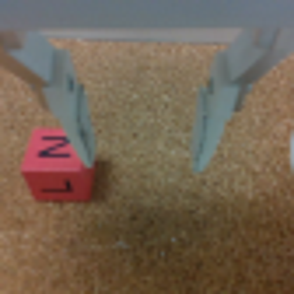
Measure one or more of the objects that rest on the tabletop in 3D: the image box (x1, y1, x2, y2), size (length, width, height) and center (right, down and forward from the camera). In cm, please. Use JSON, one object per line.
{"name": "red letter cube", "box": [21, 130, 94, 203], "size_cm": [3.8, 3.3, 3.4], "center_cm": [-5.4, 1.4, 23.5]}

